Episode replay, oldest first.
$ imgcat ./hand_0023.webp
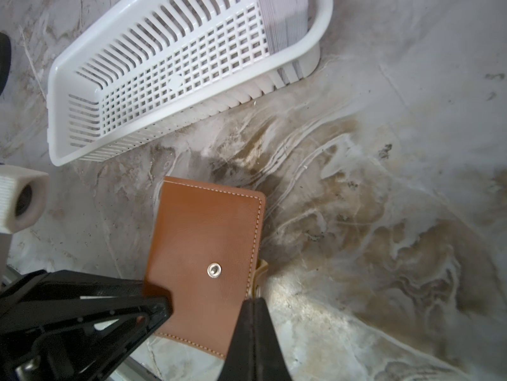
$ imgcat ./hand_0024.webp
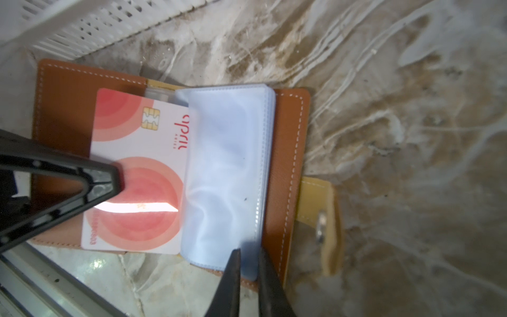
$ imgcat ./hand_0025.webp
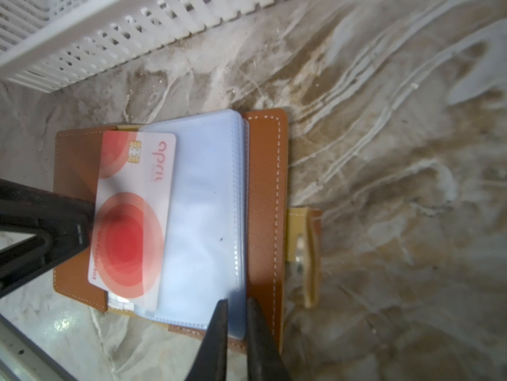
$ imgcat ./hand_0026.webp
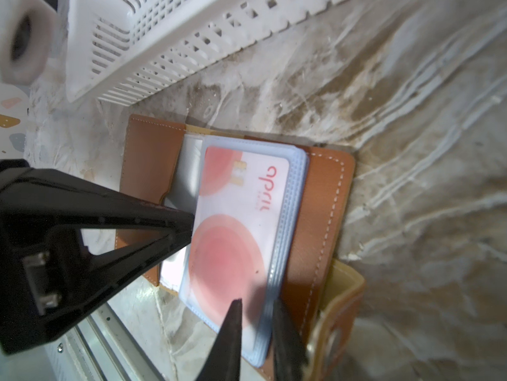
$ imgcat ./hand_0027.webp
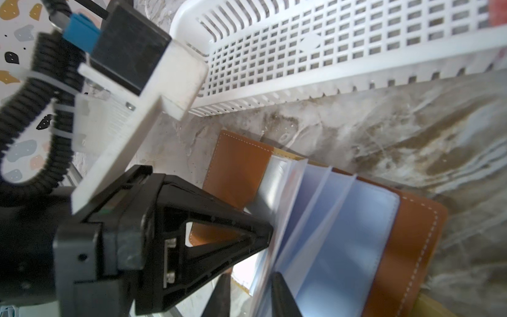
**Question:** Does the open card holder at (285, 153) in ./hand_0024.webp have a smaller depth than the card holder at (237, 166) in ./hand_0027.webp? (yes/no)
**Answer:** Yes

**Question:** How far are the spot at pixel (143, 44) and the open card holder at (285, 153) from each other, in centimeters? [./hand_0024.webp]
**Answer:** Roughly 13.2 centimetres

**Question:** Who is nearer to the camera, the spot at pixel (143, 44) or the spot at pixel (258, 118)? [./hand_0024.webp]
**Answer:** The spot at pixel (258, 118)

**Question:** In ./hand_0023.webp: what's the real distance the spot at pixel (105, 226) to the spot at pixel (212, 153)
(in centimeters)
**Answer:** Roughly 15.4 centimetres

